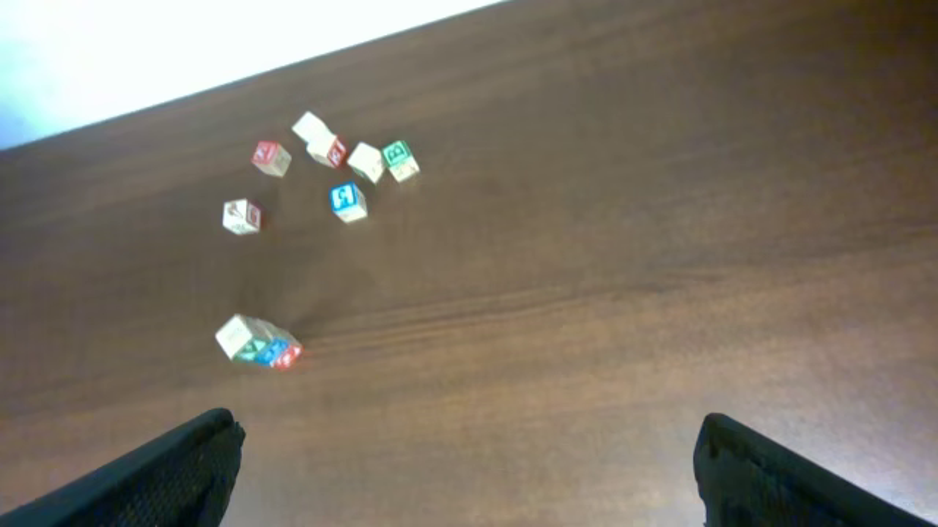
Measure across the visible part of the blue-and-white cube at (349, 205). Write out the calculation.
Physical size ≈ 4.3 cm
Endpoints: (342, 184), (354, 220)
Size in pixels = sqrt((354 - 342)^2 + (220 - 184)^2) = 38 px
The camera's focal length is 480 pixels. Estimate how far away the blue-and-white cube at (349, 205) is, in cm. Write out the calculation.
Depth = focal length * physical size / size in pixels = 480 * 4.3 / 38 = 54.3 cm
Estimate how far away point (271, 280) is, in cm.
55.6
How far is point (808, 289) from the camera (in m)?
0.435
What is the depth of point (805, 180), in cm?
46.8
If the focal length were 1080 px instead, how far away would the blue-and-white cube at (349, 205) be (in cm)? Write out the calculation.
Depth = focal length * physical size / size in pixels = 1080 * 4.3 / 38 = 122.2 cm
